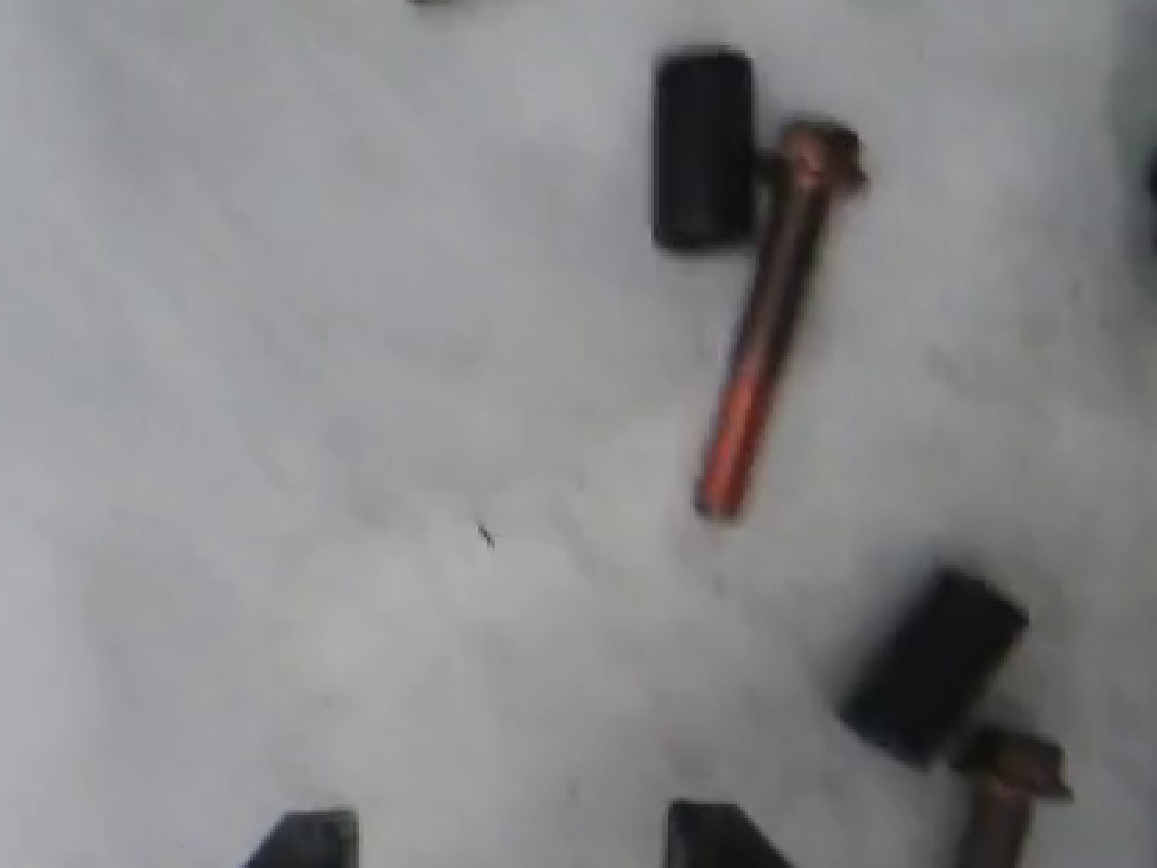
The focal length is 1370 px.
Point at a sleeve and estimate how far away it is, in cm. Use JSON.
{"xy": [707, 151], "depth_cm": 27.0}
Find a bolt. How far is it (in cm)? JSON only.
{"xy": [769, 335], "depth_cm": 26.9}
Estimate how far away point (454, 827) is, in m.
0.265
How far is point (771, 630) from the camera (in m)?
0.272
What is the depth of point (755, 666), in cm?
27.1
